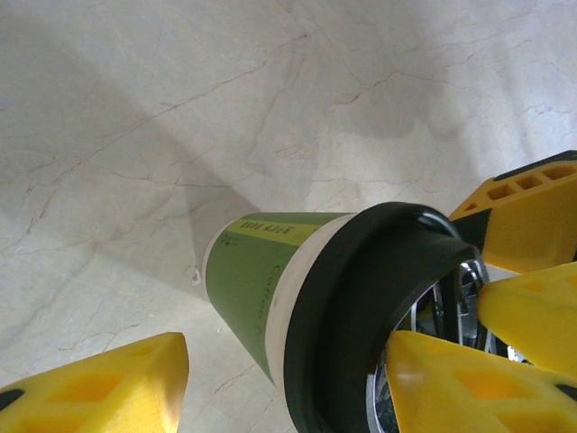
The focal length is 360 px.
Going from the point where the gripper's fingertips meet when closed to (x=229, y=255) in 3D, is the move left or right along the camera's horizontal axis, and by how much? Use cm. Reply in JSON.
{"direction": "left", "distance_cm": 2.6}

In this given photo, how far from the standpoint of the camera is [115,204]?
6.77 inches

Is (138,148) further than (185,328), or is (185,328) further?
(185,328)

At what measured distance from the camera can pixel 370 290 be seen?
9.6cm

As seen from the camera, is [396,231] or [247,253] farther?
[247,253]

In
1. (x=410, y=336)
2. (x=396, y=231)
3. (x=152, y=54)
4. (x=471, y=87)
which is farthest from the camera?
(x=471, y=87)

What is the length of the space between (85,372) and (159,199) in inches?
4.79

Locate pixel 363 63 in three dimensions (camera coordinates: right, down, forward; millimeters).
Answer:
(56, -107, 244)

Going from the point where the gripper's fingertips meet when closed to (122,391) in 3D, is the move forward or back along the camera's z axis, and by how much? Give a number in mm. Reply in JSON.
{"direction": "back", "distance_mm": 30}

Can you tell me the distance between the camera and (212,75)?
0.624 ft

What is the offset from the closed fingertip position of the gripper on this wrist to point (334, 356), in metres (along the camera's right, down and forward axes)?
(0.013, 0.003, 0.004)

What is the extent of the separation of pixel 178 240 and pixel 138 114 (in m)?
0.07

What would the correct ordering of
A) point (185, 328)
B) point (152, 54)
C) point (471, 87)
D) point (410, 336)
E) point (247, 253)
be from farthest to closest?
point (471, 87) > point (185, 328) > point (152, 54) > point (247, 253) > point (410, 336)

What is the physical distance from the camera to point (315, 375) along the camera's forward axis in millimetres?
102

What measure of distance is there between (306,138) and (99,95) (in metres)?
0.12

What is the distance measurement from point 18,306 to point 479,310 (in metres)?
0.19

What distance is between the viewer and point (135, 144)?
6.84 inches

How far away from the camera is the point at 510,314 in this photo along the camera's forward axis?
0.11 metres

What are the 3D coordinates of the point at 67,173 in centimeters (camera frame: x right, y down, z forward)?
(-9.9, -2.0, 16.0)

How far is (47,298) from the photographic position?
161 mm

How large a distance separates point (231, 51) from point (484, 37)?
0.827ft

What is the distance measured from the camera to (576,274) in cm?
10.5

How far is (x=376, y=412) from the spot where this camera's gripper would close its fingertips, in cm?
3.1

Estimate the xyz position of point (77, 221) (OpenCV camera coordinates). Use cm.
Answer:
(-9.6, 0.2, 16.4)

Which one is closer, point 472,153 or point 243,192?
point 243,192

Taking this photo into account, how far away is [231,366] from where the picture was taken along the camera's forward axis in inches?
8.44

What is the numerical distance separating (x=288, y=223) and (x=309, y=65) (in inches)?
4.90
